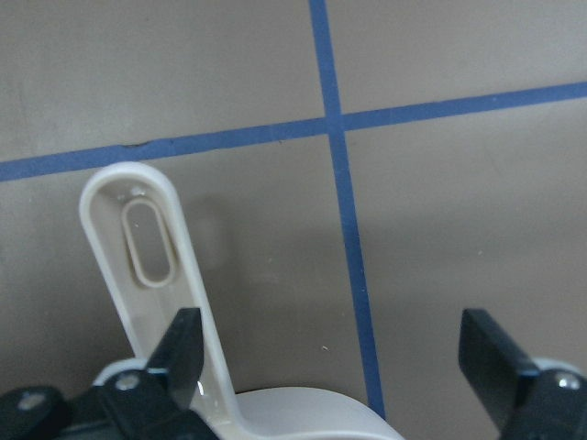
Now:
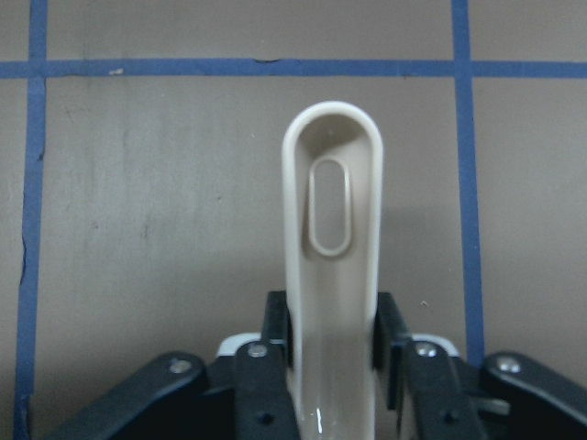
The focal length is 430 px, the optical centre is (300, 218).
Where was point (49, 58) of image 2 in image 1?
out of view
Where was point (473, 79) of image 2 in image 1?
[346, 132]
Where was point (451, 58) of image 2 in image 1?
[323, 115]
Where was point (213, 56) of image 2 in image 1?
[76, 148]
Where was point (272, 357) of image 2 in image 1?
on the gripper
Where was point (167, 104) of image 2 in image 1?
[38, 208]
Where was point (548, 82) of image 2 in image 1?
[414, 125]
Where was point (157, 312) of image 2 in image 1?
hidden
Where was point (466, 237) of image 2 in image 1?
[355, 283]
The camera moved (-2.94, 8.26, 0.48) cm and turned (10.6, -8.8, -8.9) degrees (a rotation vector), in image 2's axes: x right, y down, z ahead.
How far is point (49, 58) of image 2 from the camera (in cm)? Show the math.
Match in image 1: out of view, so can't triangulate
Depth by eye ≈ 24.0 cm
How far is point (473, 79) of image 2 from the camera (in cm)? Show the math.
Match in image 1: (346, 132)
Lens distortion: small
With the camera's turn undone = (346, 132) rotated by (-10.6, 8.8, 8.9) degrees = (420, 225)
Shift in y = 225 − 79 = 146 px
Pixels from centre = 225 − 218 = 7 px
Depth = (focal length × move down − pixels from centre × move ahead) / shift = (430 × 8.26 − 7 × 0.48) / 146 = (3551.8 − 3.36) / 146 = 3548.44 / 146 = 24.3 cm
